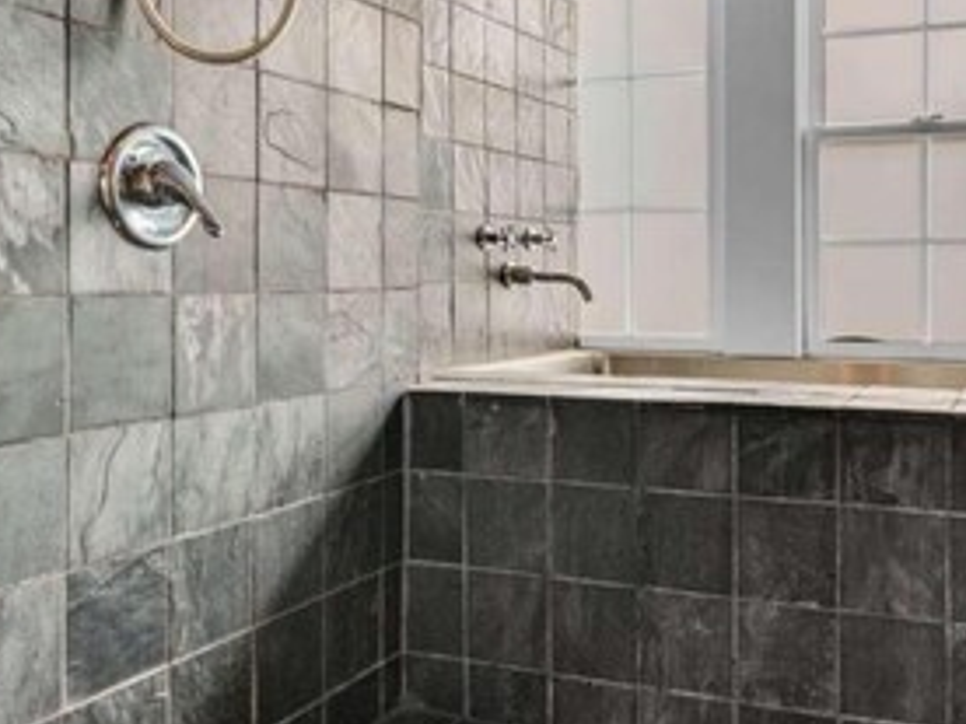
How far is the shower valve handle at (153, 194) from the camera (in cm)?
131.0
